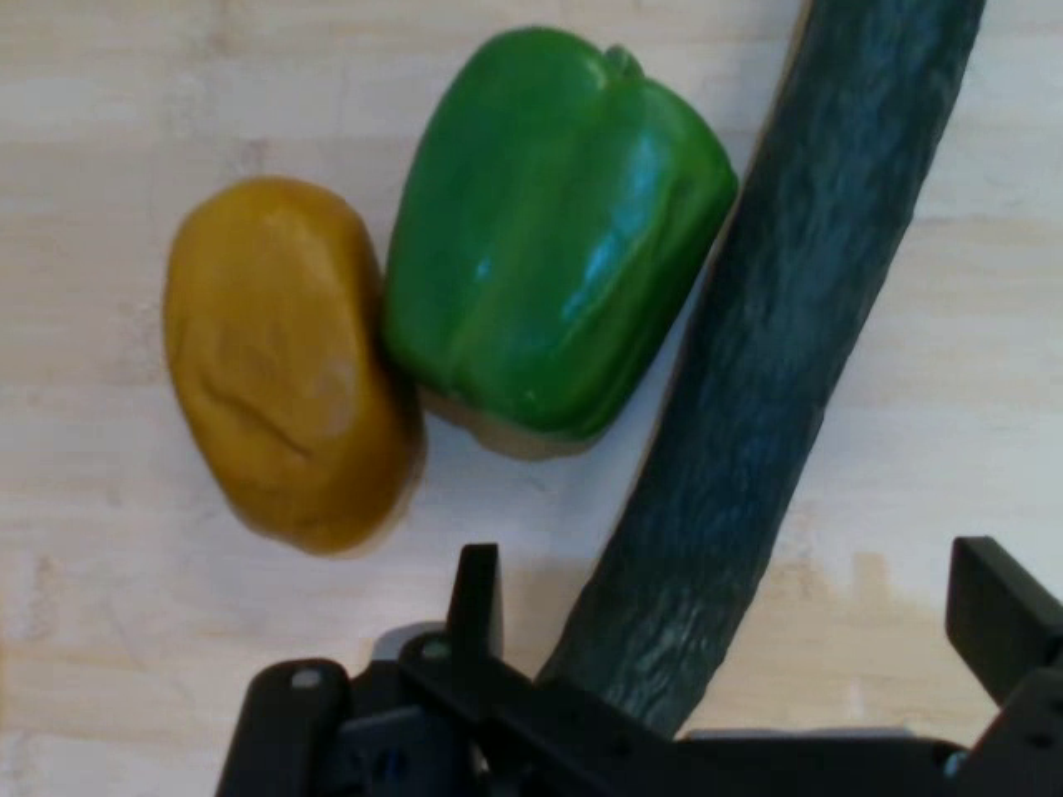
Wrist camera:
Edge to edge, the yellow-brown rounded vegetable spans 4.4 centimetres.
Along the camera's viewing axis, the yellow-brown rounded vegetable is 20.9 centimetres out.
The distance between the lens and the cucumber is 22.1 centimetres.
